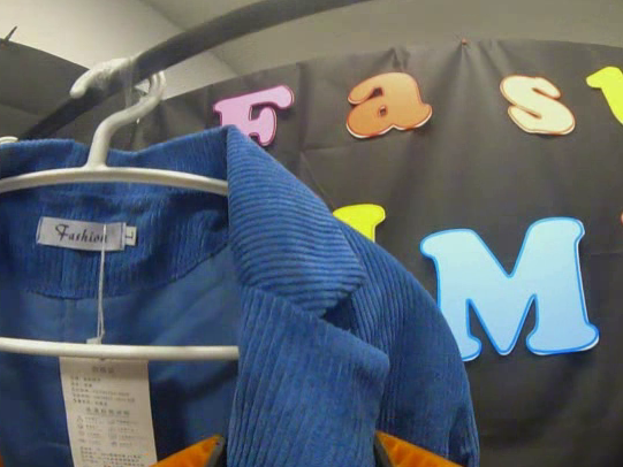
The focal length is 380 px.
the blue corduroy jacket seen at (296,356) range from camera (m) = 0.109
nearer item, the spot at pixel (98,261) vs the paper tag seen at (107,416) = paper tag seen at (107,416)
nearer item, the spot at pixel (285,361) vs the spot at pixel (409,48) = spot at pixel (285,361)
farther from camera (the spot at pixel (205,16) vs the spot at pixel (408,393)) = spot at pixel (205,16)
